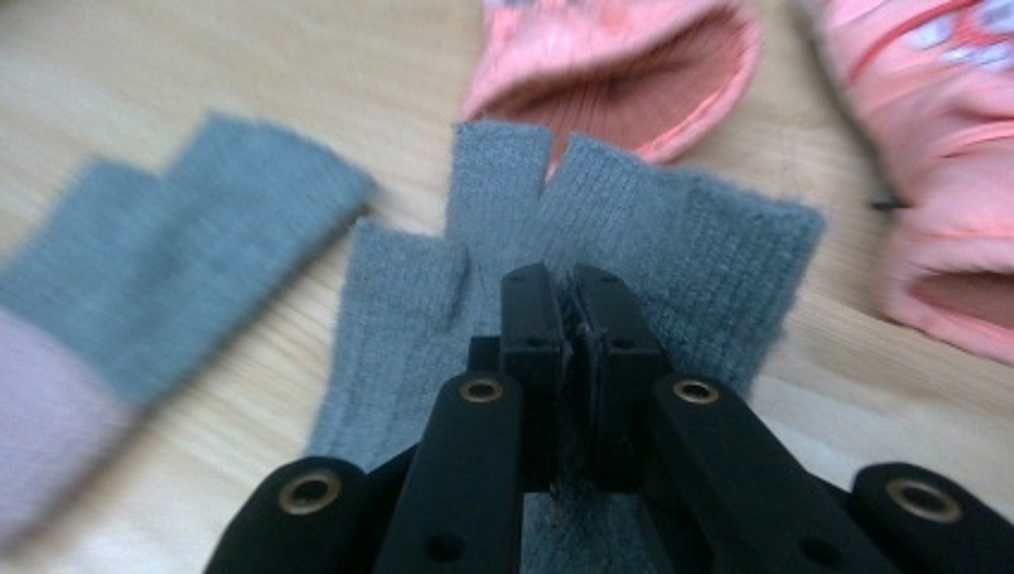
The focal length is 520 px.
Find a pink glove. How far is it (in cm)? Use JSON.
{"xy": [620, 70], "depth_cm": 16.9}
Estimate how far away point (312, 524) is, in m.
0.051
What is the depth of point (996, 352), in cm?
14.6
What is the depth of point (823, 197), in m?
0.182
